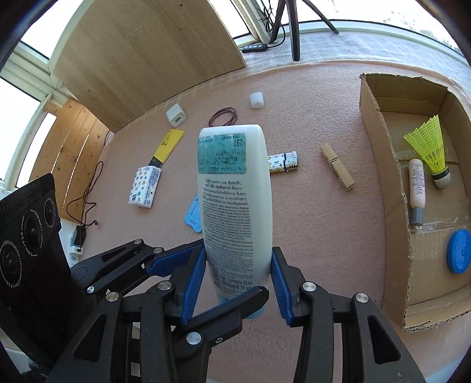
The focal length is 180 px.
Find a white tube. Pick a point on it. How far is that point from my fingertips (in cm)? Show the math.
Where the fingertips would meet: at (237, 254), depth ~ 12.9 cm
White tube: at (234, 189), depth ~ 8.8 cm
Ahead = object depth - fingertip depth = 8.8 - 12.9 = -4.1 cm
Right of the fingertips ~ -0.2 cm
Down from the fingertips ~ -4.4 cm
Straight-line distance = sqrt(ahead**2 + right**2 + down**2) = sqrt((-4.1)**2 + (-0.2)**2 + (-4.4)**2) = 6.0 cm
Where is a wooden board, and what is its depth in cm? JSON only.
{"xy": [87, 161], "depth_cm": 51.9}
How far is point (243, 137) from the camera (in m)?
0.081
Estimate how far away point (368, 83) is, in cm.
13.6
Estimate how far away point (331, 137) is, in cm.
19.6
